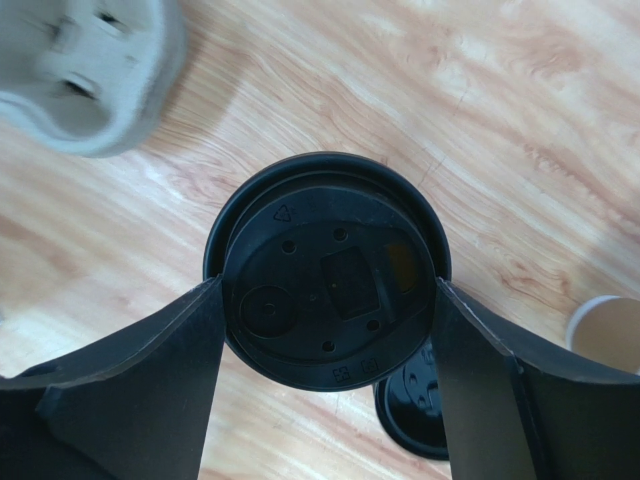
Input: Which would the camera see as farther away: the surface at x=205, y=286 or the surface at x=184, y=72?
Output: surface at x=184, y=72
Input: ok so the surface at x=575, y=374 and the black lid seen at x=328, y=271, which one is further away from the camera in this shot
Output: black lid seen at x=328, y=271
Input: dist the surface at x=277, y=120 to the surface at x=575, y=374? I need it in centimetres.
Output: 25.4
Input: is the camera less than 20 cm away from the surface at x=387, y=410
Return a boolean.
Output: False
